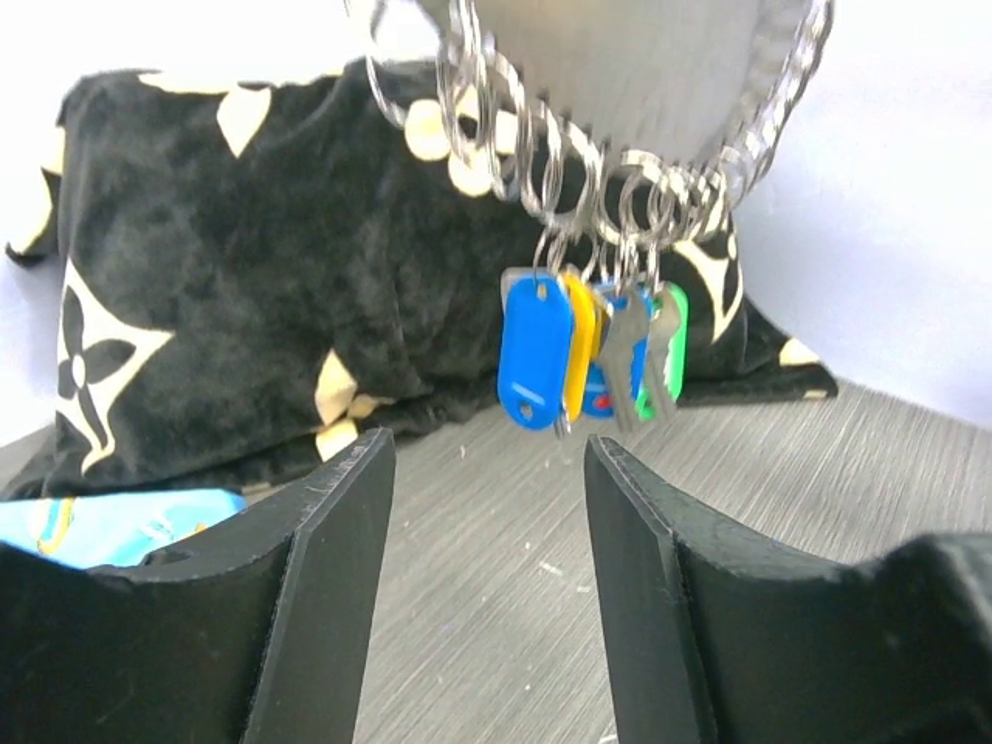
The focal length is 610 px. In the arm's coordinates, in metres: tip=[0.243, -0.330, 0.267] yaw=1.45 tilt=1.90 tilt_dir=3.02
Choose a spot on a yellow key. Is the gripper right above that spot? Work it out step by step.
Yellow key: pixel (580, 295)
Where the gripper would land: (487, 443)
Error right in the picture: about 0.025 m
Error up in the picture: about 0.029 m
Picture right, in the arm's axes = (cos(yaw), sin(yaw)) = (cos(1.45), sin(1.45)) = (0.121, 0.993)
Picture up, in the arm's axes = (-sin(yaw), cos(yaw)) = (-0.993, 0.121)
Move = error right * picture right + error up * picture up = 0.025 * (0.121, 0.993) + 0.029 * (-0.993, 0.121) = (-0.026, 0.028) m
Goal = tip + move = (0.243, -0.330) + (-0.026, 0.028) = (0.217, -0.302) m
Distance to move = sqrt((-0.026)^2 + 0.028^2) = 0.038 m
Lined up (within 0.02 m)? 0.038 >= 0.02, so no
